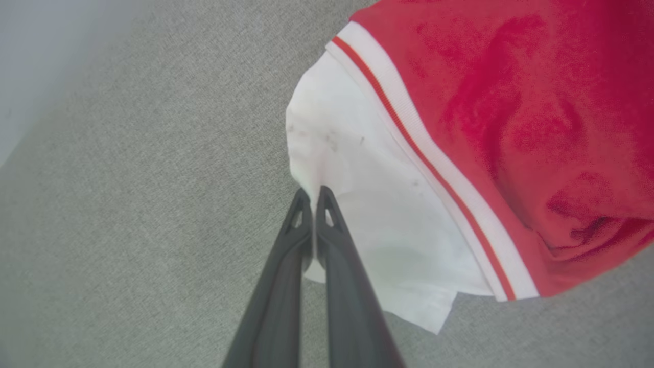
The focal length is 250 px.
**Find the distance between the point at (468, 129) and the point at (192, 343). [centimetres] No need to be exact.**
Close to 21 cm.

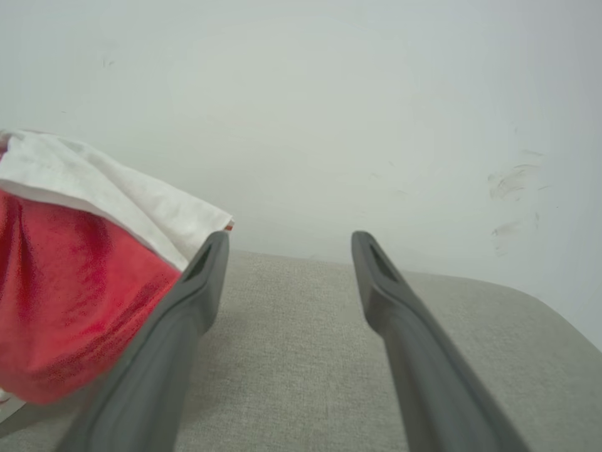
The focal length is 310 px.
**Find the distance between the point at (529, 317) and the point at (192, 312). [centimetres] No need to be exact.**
Close to 45 cm.

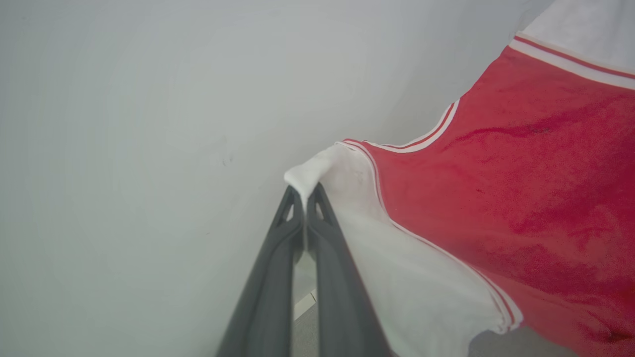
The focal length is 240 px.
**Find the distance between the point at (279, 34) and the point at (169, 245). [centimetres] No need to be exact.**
Close to 38 cm.

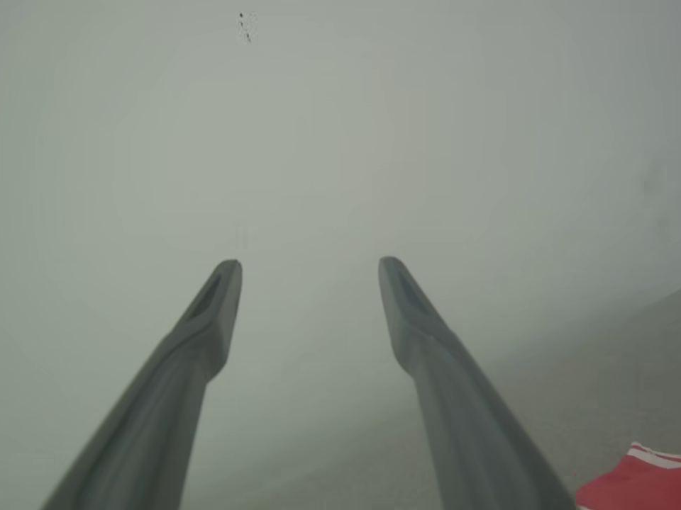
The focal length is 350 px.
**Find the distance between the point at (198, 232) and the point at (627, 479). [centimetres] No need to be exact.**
Close to 50 cm.

